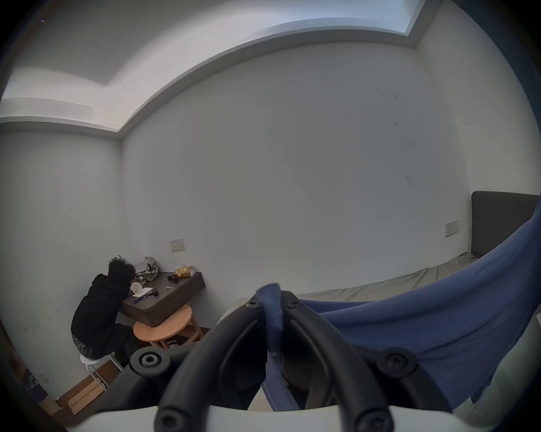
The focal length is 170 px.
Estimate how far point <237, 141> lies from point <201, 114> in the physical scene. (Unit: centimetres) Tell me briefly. Looks like 43.1 cm.
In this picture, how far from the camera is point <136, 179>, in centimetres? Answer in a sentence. That's 132.7 cm.
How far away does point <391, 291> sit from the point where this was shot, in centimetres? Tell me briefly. About 77.5 cm from the camera.
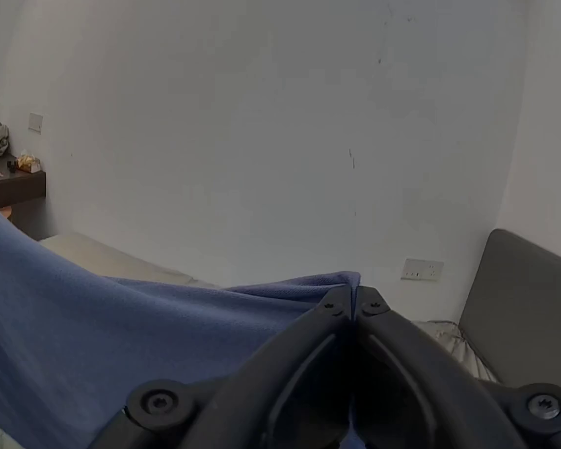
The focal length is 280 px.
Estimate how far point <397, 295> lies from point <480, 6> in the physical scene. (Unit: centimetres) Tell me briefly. Looks like 132.4 cm.
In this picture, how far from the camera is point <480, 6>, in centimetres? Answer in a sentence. That's 69.4 cm.
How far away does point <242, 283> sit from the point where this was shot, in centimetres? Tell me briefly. About 118.0 cm from the camera.
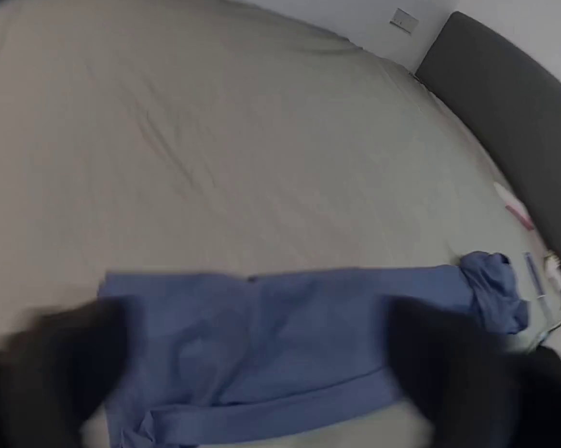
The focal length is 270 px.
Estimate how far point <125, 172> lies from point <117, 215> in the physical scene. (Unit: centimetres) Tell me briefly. Looks like 5.5 cm.
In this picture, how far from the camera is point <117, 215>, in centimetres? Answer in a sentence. That's 22.8 cm.
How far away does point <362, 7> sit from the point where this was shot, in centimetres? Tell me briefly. About 104.0 cm from the camera.
